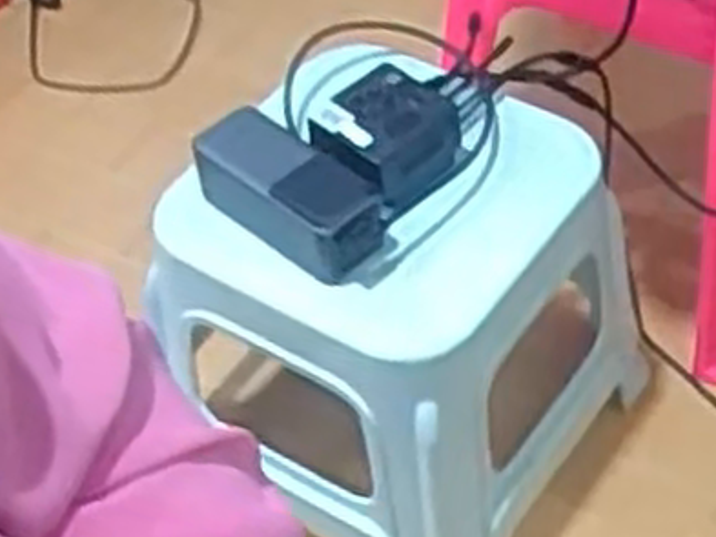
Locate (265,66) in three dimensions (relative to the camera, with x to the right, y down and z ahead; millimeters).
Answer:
(-102, -224, 1556)

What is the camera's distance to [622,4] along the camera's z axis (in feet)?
3.348

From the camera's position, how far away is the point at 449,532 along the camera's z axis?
939 mm

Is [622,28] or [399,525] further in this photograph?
[622,28]

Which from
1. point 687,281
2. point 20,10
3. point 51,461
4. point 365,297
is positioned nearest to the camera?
point 51,461

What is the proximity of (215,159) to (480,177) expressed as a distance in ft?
0.597

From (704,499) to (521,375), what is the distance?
0.209 meters

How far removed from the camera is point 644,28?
3.334 feet

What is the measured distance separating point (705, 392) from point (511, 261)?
31.0 cm

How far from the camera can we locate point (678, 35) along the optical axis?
998 millimetres

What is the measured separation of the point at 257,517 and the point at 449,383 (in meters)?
0.510

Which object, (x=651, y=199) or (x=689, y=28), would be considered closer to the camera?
(x=689, y=28)

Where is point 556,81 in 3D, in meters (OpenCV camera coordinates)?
(0.150, -0.142, 1.043)

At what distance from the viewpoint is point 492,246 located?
0.932 meters

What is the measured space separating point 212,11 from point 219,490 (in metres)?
1.316

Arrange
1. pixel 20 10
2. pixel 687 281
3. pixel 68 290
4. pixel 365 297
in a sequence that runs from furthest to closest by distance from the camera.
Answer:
pixel 20 10, pixel 687 281, pixel 365 297, pixel 68 290

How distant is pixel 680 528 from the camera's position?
3.483ft

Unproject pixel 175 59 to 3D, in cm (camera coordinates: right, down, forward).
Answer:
(-20.0, -23.2, 155.9)

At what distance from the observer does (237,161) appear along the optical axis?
91.3 cm

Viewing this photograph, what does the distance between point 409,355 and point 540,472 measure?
0.244 m

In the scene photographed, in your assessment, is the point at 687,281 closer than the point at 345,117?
No

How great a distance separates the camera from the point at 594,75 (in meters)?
1.073

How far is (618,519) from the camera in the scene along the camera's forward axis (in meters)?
1.079
